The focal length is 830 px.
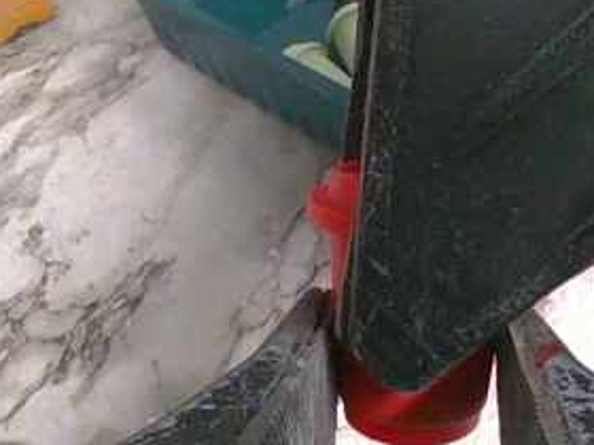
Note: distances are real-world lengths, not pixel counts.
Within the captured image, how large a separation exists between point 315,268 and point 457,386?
0.226 metres

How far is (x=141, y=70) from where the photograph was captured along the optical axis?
1.500 ft

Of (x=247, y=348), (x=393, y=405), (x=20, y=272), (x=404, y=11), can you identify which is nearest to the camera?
(x=404, y=11)

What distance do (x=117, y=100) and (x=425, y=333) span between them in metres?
0.357

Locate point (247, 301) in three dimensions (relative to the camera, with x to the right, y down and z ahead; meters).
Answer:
(-0.020, 0.033, 0.357)

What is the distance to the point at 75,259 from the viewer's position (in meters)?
0.389

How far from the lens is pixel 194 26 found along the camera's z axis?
384 millimetres

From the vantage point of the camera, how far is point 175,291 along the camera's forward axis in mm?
368

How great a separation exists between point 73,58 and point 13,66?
0.033 m

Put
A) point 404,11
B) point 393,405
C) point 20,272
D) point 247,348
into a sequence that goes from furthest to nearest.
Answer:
point 20,272, point 247,348, point 393,405, point 404,11

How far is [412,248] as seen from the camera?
0.364 feet

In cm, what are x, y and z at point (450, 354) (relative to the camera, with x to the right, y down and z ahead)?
(2.2, 1.9, 11.6)

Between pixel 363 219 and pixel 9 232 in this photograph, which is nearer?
pixel 363 219

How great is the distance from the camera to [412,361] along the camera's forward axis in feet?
0.384

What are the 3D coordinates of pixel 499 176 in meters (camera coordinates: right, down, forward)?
(0.027, -0.006, 0.107)

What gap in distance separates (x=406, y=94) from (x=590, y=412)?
1.74 inches

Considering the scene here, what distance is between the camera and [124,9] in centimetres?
49.2

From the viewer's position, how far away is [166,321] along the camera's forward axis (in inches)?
14.14

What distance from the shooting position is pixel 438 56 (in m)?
0.102

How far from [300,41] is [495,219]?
1.144ft

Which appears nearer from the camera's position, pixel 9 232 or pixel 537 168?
pixel 537 168

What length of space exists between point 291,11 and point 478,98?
0.370 metres
